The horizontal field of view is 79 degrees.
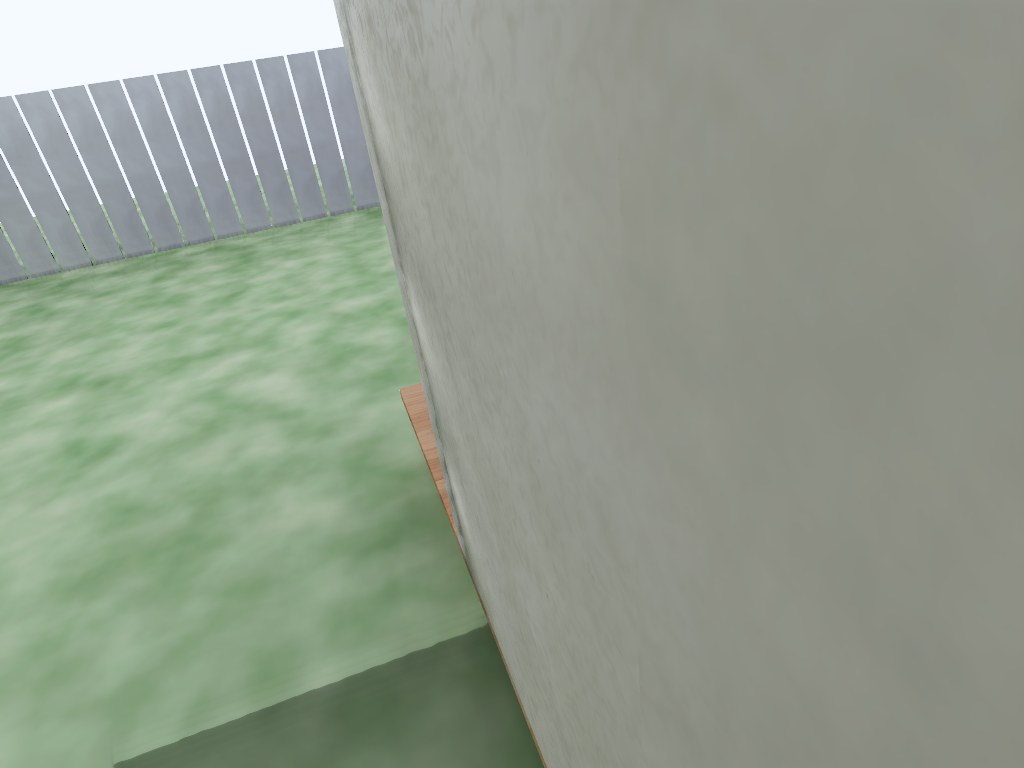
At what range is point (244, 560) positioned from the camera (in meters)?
2.32

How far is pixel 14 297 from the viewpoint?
573.5 cm

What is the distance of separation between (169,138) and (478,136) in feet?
22.63

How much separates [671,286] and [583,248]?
3.68 inches

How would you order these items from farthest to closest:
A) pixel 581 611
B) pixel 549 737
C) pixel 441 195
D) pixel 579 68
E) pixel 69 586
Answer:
pixel 69 586 > pixel 549 737 > pixel 441 195 > pixel 581 611 > pixel 579 68

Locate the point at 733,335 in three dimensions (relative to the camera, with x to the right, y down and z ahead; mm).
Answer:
(85, -19, 240)

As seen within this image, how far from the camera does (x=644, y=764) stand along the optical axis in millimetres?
535

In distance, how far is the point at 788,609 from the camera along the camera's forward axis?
255 millimetres

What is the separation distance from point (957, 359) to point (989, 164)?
4.6 centimetres

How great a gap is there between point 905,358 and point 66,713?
2.41 m

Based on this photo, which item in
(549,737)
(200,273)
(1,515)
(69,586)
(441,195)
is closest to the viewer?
(441,195)

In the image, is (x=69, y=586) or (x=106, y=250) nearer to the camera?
(x=69, y=586)

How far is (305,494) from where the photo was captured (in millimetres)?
2615

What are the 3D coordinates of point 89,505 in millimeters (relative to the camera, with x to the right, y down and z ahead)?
(-1864, 536, 2745)

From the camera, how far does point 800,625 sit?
9.86 inches

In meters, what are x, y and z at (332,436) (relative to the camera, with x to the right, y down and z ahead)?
(-0.859, 0.251, 2.979)

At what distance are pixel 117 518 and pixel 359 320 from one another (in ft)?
6.42

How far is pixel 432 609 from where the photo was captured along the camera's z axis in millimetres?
2006

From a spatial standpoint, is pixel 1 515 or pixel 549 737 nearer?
pixel 549 737

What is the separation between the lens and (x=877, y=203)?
16.3 cm

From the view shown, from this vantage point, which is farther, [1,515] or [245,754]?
[1,515]

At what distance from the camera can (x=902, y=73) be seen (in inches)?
5.77

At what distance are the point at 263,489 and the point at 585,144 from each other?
8.779 feet
